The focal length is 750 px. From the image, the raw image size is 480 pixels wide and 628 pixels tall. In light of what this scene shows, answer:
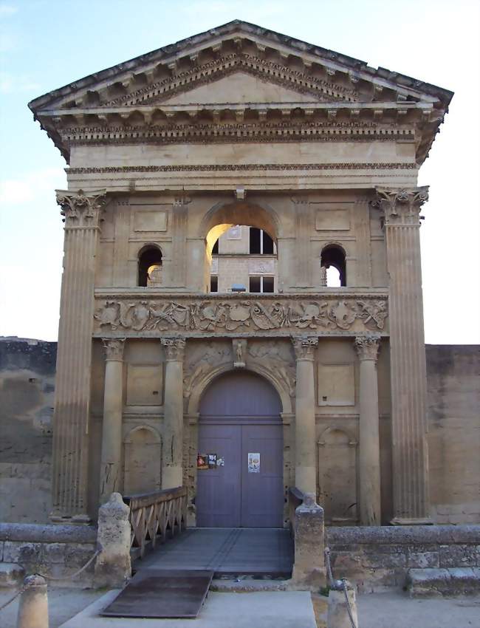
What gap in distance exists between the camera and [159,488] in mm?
19281

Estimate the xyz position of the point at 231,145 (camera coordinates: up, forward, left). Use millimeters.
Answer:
(4653, 20734, 235)

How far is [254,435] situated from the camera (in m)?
20.3

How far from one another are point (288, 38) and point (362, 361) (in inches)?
355

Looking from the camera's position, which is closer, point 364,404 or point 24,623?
point 24,623

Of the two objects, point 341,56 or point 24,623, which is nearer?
point 24,623

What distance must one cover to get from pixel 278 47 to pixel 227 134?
9.04ft

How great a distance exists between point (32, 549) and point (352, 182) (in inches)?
492

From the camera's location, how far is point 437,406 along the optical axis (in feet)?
70.0

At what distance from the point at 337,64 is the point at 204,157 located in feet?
14.4

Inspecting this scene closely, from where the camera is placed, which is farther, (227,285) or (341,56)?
(227,285)

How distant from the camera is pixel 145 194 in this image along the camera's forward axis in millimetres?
20922

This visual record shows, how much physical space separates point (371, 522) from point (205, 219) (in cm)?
914

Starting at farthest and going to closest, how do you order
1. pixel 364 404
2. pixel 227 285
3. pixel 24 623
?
pixel 227 285 > pixel 364 404 > pixel 24 623

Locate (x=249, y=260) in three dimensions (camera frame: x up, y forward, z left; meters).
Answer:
(3.79, 52.94, -0.65)

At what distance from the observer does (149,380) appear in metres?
20.2

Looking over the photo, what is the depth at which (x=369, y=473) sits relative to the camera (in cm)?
1888

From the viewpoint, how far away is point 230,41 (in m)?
20.8

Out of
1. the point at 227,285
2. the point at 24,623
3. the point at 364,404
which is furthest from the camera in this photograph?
the point at 227,285

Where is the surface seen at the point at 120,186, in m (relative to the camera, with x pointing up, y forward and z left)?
(3.52, 20.70, 3.30)

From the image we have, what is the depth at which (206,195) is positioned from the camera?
20828 millimetres

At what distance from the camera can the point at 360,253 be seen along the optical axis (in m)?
20.4

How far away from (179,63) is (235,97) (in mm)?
1790
